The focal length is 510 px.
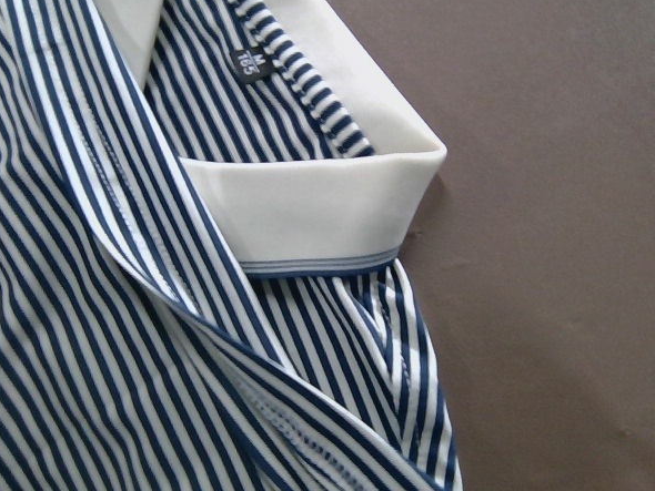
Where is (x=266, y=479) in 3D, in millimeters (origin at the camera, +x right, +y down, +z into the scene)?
(-20, 77, 168)

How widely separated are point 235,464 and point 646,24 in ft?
0.69

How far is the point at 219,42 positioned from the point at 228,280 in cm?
9.6

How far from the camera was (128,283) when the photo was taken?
189 millimetres

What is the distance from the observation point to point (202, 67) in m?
0.20

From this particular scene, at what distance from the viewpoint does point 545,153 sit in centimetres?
18.2

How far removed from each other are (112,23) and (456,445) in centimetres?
20.8

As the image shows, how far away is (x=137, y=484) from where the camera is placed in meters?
0.17

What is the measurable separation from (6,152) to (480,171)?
18.7 centimetres

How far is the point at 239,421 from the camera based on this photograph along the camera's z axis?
17.4cm

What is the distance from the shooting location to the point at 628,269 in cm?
17.1

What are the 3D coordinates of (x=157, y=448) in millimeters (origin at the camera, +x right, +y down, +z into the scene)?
(-59, 70, 176)

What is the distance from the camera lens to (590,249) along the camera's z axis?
174mm

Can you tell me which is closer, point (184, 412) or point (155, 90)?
point (184, 412)

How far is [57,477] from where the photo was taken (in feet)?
0.59

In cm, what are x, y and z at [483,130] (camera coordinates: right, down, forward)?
(5.6, -4.2, 18.7)

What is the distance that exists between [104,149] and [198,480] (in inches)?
4.92

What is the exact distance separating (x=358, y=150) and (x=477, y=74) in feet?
0.18

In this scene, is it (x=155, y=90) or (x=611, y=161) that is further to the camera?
(x=155, y=90)

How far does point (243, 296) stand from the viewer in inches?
6.92

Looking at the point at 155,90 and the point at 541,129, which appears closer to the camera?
the point at 541,129
